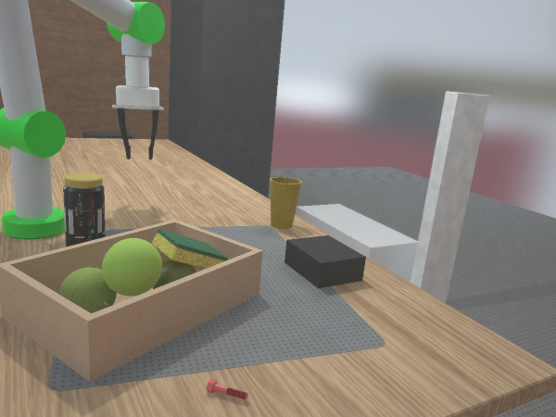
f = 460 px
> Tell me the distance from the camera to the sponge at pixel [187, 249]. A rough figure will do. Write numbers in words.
Sixty-five centimetres
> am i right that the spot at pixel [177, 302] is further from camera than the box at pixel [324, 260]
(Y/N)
N
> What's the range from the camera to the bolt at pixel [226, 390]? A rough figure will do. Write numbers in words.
Fifty centimetres
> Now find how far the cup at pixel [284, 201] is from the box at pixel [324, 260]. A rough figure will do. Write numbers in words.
Thirty centimetres
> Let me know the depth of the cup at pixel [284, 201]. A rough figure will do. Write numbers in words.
One hundred four centimetres
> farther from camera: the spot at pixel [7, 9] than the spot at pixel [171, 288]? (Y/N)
Y
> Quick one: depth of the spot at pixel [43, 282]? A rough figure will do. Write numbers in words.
Sixty-four centimetres
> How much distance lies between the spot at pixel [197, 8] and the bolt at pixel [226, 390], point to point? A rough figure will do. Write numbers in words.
Two hundred twenty centimetres
